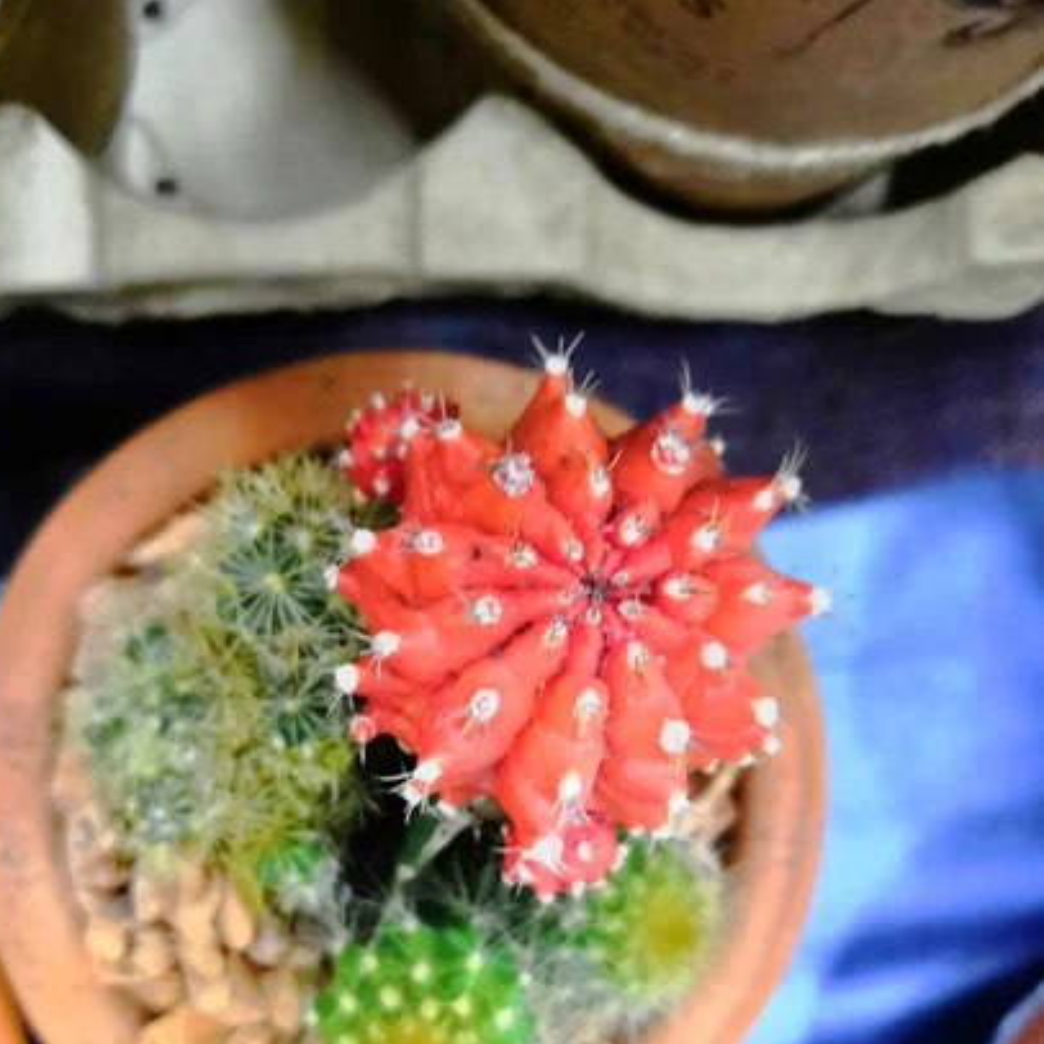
Q: What's the minimum gripper opening that fits around the spiny cactus crown at <569, 623>?
A: To grasp the spiny cactus crown at <569, 623>, the gripper must open about 47mm.
Q: How wide must the gripper open to fit around the small green cactus at <237, 685>?
A: A gripper closing on the small green cactus at <237, 685> needs an opening of about 26mm.
Q: How much length does the small green cactus at <237, 685> have?
A: Taking its longest dimension, the small green cactus at <237, 685> measures about 44mm.
Q: Which of the two, the green ball cactus at <425, 1032> or the spiny cactus crown at <569, 623>, is further from the camera?
A: Looking at the green ball cactus at <425, 1032> and the spiny cactus crown at <569, 623>, the one further back is the green ball cactus.
